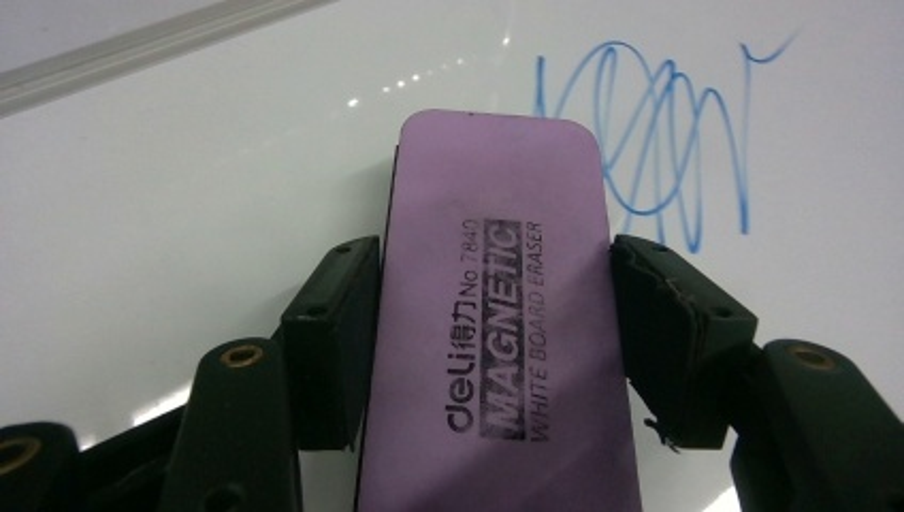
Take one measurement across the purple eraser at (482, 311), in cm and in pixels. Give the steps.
True span ≈ 4.4 cm
Edge pixels: (380, 311), (615, 311)
Span in the image = 615 - 380 = 235 px
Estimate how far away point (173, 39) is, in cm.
16.1
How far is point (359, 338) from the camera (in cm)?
7.8
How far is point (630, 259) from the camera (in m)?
0.09
